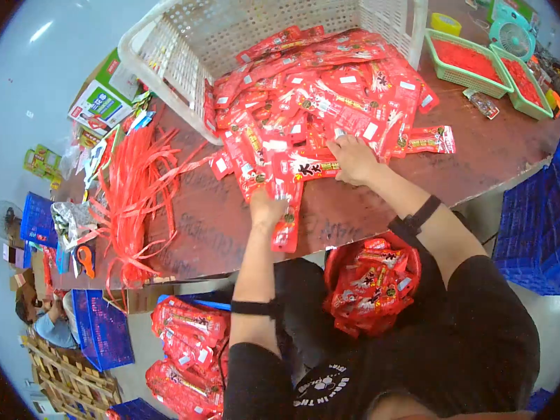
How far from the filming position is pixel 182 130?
672 millimetres

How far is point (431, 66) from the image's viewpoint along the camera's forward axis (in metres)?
0.449

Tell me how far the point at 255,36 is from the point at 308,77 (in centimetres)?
26.5

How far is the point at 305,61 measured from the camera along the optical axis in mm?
474

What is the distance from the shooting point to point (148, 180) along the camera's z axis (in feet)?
2.133

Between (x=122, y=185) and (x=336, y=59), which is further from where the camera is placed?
(x=122, y=185)

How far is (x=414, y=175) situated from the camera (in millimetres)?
410

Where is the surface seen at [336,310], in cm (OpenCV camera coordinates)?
(12.1, 22.0, 41.8)

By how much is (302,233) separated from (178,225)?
1.161 feet

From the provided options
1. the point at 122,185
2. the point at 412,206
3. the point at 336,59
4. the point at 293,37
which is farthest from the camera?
the point at 122,185

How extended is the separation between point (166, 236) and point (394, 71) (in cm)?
79.1

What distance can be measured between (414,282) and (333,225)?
25.1 centimetres

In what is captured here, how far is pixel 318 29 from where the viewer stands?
51.5 centimetres

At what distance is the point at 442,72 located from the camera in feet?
1.293

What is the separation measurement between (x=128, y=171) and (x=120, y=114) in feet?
2.001

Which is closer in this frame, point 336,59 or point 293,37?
point 336,59

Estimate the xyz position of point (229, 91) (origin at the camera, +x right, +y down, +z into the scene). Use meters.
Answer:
(-0.148, -0.343, 0.543)

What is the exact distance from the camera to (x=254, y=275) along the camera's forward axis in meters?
0.332

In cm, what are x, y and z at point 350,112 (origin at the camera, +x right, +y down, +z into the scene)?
(16.3, -22.7, 44.7)

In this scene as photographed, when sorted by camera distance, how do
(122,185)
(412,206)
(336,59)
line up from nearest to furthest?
1. (412,206)
2. (336,59)
3. (122,185)

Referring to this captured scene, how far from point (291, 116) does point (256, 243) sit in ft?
1.050

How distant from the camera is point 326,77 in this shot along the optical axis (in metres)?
0.475
